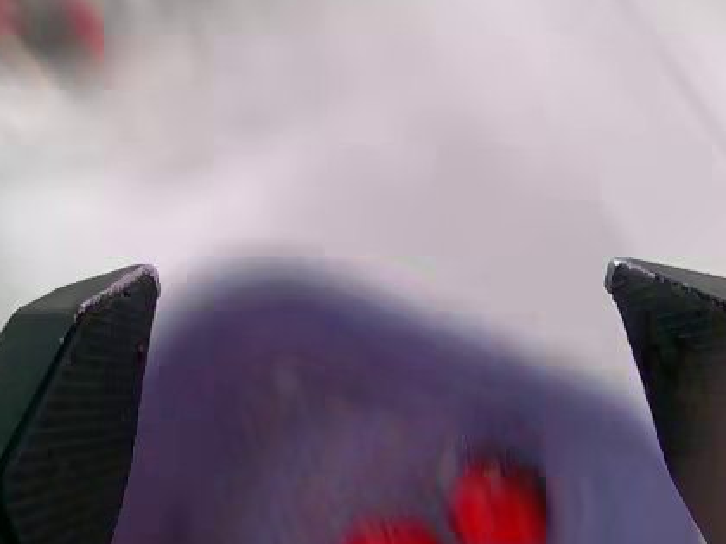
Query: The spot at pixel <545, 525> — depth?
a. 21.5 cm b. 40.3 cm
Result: a
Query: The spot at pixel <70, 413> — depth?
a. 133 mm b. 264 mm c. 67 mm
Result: c
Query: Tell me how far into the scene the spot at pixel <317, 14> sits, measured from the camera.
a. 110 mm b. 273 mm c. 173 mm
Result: b
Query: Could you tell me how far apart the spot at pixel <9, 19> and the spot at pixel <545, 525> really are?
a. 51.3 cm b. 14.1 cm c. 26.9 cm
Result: c
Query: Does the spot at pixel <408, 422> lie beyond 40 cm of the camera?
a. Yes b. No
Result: b
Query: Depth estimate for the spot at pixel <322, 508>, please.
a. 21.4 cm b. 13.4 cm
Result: a
